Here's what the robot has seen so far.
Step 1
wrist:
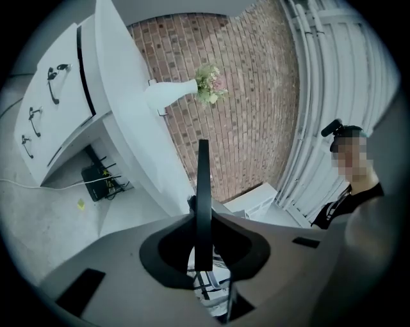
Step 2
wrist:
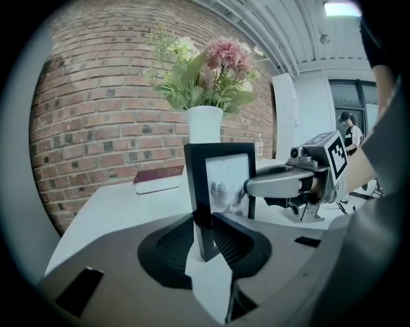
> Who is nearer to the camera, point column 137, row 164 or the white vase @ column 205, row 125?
the white vase @ column 205, row 125
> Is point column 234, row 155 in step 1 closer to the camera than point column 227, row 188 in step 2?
no
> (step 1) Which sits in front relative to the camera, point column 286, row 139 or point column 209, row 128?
point column 209, row 128
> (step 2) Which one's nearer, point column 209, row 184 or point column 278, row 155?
point column 209, row 184
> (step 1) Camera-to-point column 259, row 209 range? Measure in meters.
approximately 1.38 metres
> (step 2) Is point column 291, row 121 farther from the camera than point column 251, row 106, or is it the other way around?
point column 291, row 121
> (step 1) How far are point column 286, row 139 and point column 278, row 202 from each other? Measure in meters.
approximately 1.80 metres
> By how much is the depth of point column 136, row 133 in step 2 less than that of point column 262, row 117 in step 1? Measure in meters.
0.55 metres
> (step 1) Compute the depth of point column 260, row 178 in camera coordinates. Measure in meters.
approximately 1.47 metres
